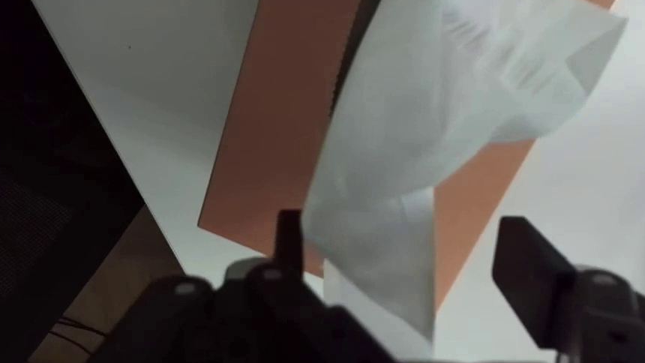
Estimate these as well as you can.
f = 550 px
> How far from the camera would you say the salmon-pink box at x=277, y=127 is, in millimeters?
222 mm
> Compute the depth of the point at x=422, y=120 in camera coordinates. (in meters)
0.123 m
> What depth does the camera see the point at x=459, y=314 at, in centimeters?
38.8 cm
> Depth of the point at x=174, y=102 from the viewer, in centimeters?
36.2 cm
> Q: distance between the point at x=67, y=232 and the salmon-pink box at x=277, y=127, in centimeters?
31.9 cm
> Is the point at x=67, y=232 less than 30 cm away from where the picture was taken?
Nope
